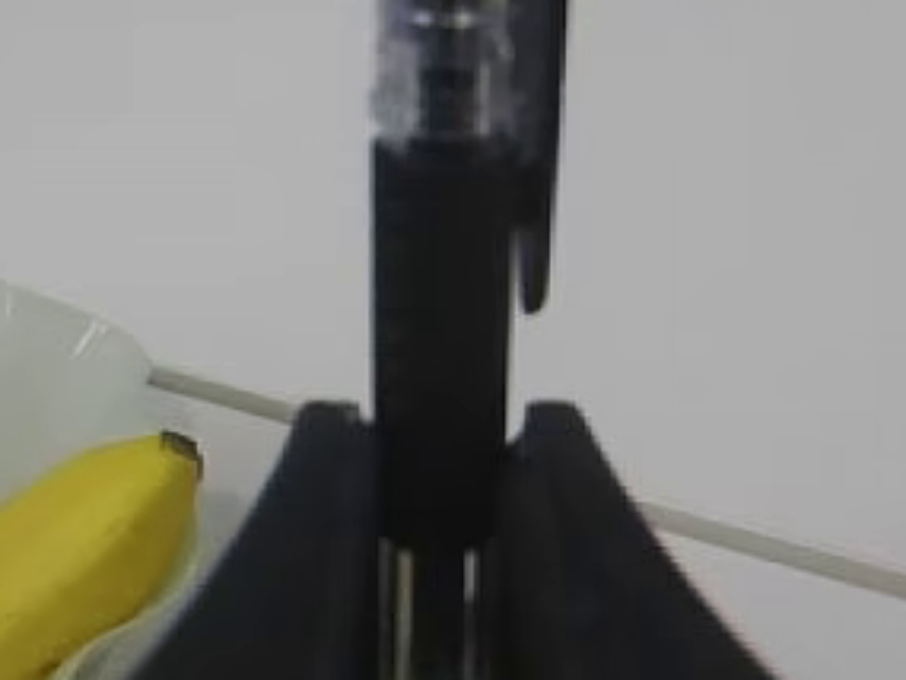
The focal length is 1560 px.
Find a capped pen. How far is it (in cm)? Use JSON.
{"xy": [449, 55], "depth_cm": 10.2}
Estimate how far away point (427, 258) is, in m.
0.105
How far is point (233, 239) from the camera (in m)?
0.522
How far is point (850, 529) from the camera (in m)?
0.387
